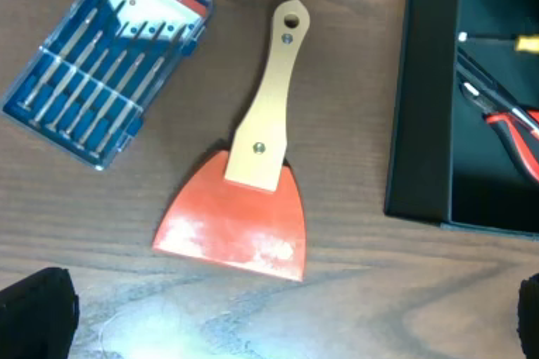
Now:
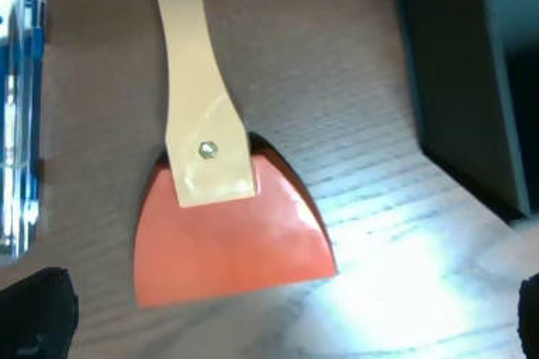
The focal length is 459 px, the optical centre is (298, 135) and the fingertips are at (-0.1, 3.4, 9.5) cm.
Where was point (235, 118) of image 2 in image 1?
[284, 138]
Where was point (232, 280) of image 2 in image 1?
[227, 252]
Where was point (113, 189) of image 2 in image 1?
[177, 156]
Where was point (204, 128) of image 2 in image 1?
[263, 135]
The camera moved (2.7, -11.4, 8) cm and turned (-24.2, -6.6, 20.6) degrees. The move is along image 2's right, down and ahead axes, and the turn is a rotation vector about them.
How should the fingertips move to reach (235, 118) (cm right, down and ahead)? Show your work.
In image 1: (284, 138)
Lens distortion: small
Without the rotation = (284, 138) rotated by (24.2, 6.6, -20.6) degrees = (303, -68)
Disparity in y = -68 − 118 = -186 px
Pixels from centre = -68 − 135 = -203 px
Depth = (focal length × move down − pixels from centre × move ahead) ÷ disparity = (459 × (-11.4) − (-203) × 8) ÷ (-186) = (-5232.6 − (-1624)) ÷ (-186) = -3608.6 ÷ (-186) = 19.4 cm
Right of the camera = (x − centre x) × depth ÷ focal length = (235 − 298) × 19.4 ÷ 459 = -2.7 cm
Down from the camera = (y − centre y) × depth ÷ focal length = (118 − 135) × 19.4 ÷ 459 = -0.7 cm
From the fingertips = (right, down, depth) − fingertips = (-2.7, -0.7, 19.4) − (-0.1, 3.4, 9.5) = (-2.6, -4.1, 9.9) cm
Between the fingers? no
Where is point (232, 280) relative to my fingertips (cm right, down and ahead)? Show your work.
In image 1: (227, 252)
Lens distortion: small
Without the rotation = (227, 252) rotated by (24.2, 6.6, -20.6) degrees = (291, 66)
Disparity in y = 66 − 280 = -214 px
Pixels from centre = 66 − 135 = -69 px
Depth = (focal length × move down − pixels from centre × move ahead) ÷ disparity = (459 × (-11.4) − (-69) × 8) ÷ (-214) = (-5232.6 − (-552)) ÷ (-214) = -4680.6 ÷ (-214) = 21.9 cm
Right of the camera = (x − centre x) × depth ÷ focal length = (232 − 298) × 21.9 ÷ 459 = -3.1 cm
Down from the camera = (y − centre y) × depth ÷ focal length = (280 − 135) × 21.9 ÷ 459 = 6.9 cm
From the fingertips = (right, down, depth) − fingertips = (-3.1, 6.9, 21.9) − (-0.1, 3.4, 9.5) = (-3.0, 3.5, 12.4) cm
Between the fingers? no
